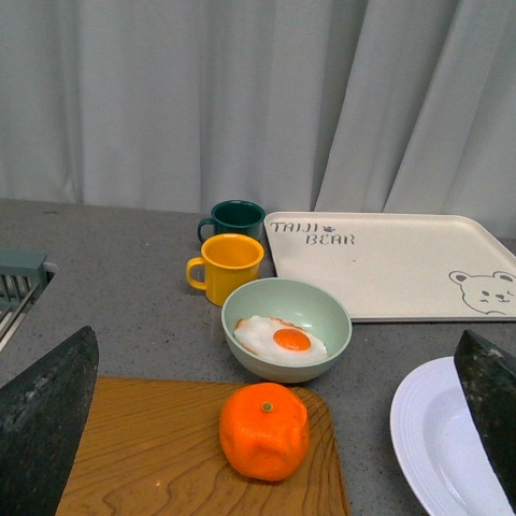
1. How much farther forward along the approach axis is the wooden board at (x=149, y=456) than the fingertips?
About 0.154 m, forward only.
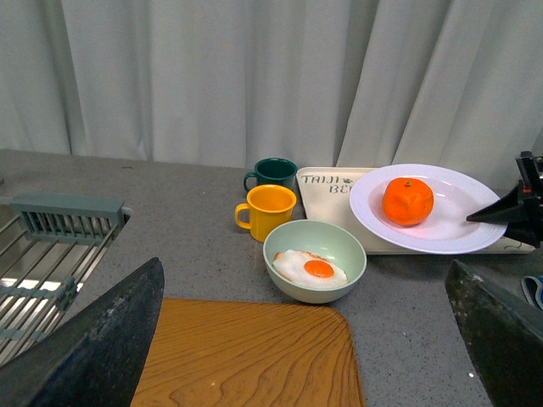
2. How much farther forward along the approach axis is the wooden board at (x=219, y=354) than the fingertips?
About 0.160 m, forward only.
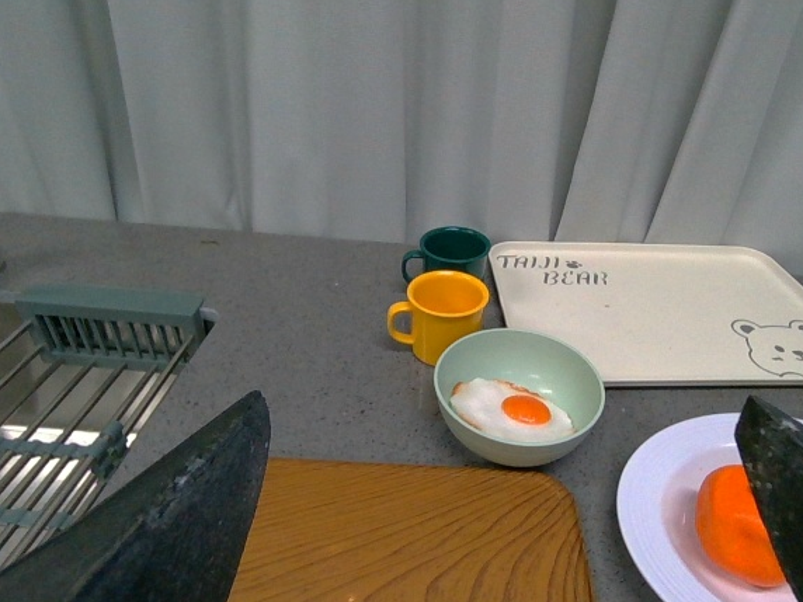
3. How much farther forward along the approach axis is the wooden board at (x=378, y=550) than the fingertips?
About 0.161 m, forward only.
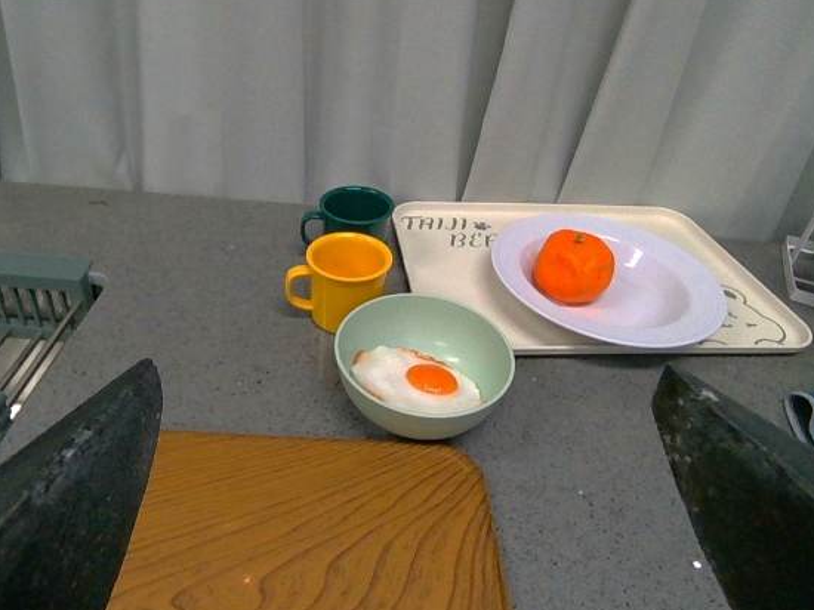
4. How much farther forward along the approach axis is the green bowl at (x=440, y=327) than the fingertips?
About 0.336 m, forward only.
